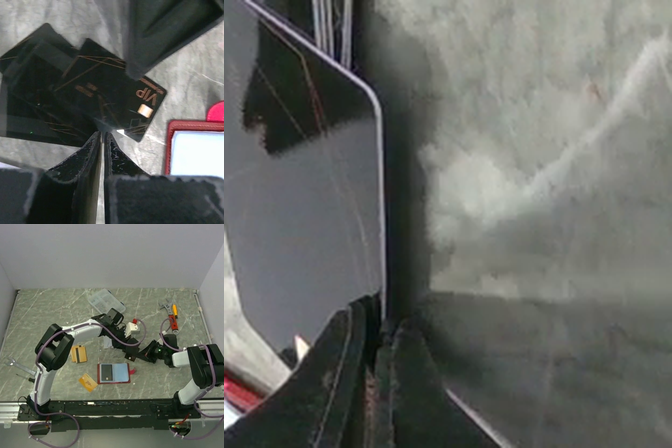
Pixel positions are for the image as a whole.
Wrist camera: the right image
**Question:** which is deeper the top dark card seen at (285, 166) or point (496, 110)
**Answer:** The top dark card seen at (285, 166)

**Question:** What's the camera depth reading for point (431, 285)? A rough figure will do.
**Answer:** 139mm

**Question:** does point (548, 39) sit further than 200mm away from the lens
**Answer:** No

**Question:** is point (651, 365) behind point (434, 199) depth-wise
**Answer:** No

